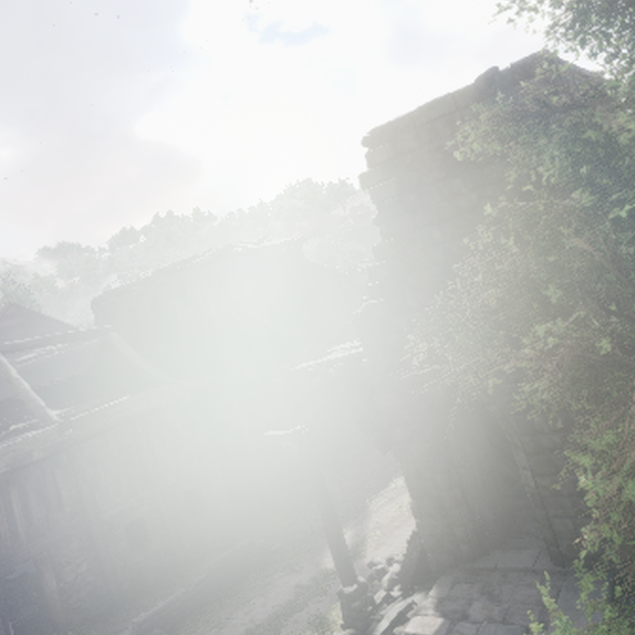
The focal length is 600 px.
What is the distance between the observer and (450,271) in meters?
13.2

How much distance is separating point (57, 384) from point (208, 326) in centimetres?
787

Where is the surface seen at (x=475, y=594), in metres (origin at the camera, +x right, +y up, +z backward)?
(3.10, -5.40, -13.75)

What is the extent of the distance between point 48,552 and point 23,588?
5.01 m

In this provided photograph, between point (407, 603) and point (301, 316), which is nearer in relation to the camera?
point (407, 603)

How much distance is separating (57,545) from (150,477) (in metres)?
3.58

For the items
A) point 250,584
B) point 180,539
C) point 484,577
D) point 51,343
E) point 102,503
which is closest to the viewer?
point 484,577

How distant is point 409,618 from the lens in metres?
14.2

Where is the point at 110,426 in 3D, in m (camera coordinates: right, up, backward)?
(-7.13, -3.57, -21.14)

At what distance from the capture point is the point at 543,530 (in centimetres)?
1356

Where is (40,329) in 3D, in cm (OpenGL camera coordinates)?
(-1798, -67, -3856)

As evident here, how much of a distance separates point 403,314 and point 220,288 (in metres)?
13.9

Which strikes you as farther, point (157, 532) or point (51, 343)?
point (51, 343)

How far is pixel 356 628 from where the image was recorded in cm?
1483

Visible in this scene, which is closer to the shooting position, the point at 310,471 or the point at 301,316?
the point at 310,471

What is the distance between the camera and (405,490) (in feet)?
78.2

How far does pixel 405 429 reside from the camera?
581 inches

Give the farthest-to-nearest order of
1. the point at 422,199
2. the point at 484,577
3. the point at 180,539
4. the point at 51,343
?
the point at 51,343 → the point at 180,539 → the point at 484,577 → the point at 422,199

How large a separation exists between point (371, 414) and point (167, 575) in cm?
1065

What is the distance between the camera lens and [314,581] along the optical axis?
18.4m

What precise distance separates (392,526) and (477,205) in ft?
39.9

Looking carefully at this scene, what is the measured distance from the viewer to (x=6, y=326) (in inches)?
1454

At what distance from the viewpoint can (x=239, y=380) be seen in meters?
26.1
